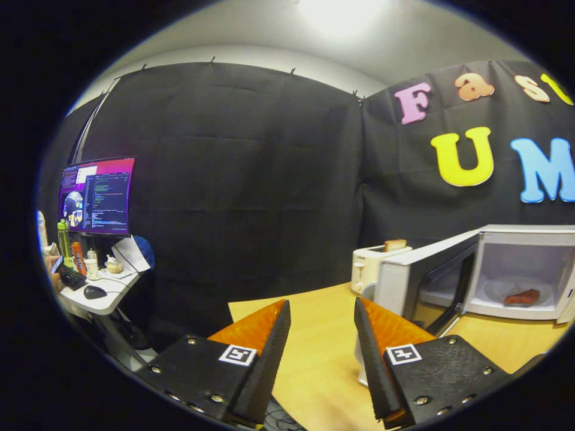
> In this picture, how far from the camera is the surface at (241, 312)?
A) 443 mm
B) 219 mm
A)
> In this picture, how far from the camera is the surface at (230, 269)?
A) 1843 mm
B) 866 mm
B)
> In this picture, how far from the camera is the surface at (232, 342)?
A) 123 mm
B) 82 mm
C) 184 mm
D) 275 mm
B)
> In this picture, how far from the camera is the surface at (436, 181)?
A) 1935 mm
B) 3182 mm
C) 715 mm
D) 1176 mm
C)
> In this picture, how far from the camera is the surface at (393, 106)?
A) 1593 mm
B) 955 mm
B)
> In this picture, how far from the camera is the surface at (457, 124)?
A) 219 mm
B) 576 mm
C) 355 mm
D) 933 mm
B)
